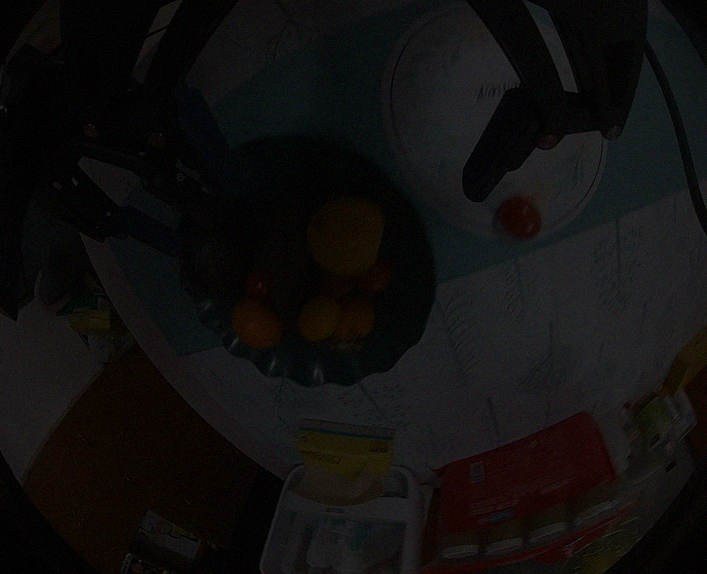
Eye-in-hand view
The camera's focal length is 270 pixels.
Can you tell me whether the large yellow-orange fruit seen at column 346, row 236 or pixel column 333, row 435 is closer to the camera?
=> The large yellow-orange fruit seen at column 346, row 236
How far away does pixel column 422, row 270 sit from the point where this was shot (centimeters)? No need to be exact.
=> About 20 cm
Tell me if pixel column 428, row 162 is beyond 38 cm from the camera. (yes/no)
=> No
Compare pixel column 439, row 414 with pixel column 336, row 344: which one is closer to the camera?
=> Pixel column 336, row 344
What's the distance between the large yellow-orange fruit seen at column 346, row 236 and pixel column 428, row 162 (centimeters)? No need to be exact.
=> About 9 cm
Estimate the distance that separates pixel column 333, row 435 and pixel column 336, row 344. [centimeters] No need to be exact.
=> About 17 cm
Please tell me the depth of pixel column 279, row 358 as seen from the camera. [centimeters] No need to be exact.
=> About 27 cm
